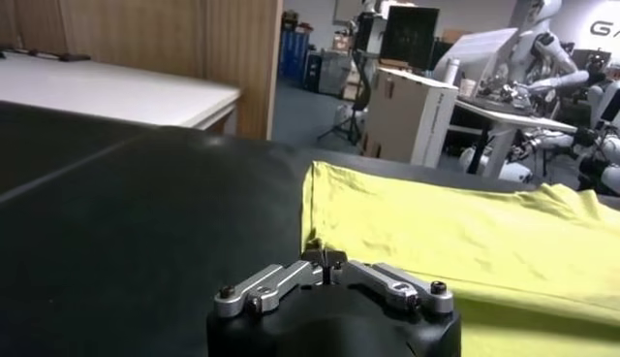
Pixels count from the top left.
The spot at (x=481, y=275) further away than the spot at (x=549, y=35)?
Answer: No.
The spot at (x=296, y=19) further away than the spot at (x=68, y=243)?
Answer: Yes.
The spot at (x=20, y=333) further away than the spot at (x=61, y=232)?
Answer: No.
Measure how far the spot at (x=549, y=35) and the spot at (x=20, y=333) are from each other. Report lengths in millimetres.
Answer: Around 2996 millimetres.
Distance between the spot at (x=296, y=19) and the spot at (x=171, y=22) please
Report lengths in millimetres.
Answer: Estimated: 6214 millimetres.
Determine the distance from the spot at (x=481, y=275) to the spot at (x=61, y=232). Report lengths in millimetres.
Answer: About 366 millimetres, straight-line.
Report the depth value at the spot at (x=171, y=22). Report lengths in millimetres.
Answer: That's 1207 millimetres.
